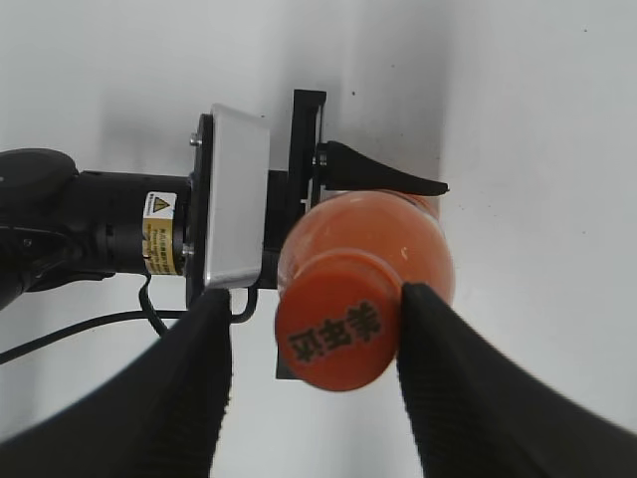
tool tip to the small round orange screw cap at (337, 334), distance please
1.3 centimeters
